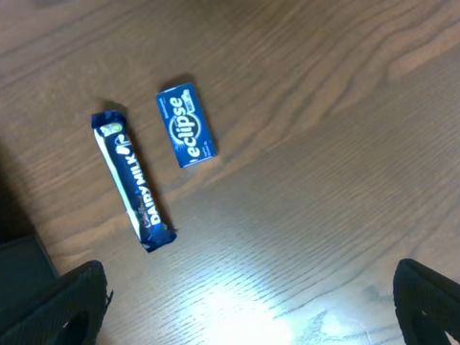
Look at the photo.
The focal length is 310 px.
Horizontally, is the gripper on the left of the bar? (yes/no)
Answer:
No
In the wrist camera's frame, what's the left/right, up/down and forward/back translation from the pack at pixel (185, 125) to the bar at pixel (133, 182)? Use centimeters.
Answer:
5.1 cm to the left, 5.6 cm down, 0.0 cm forward
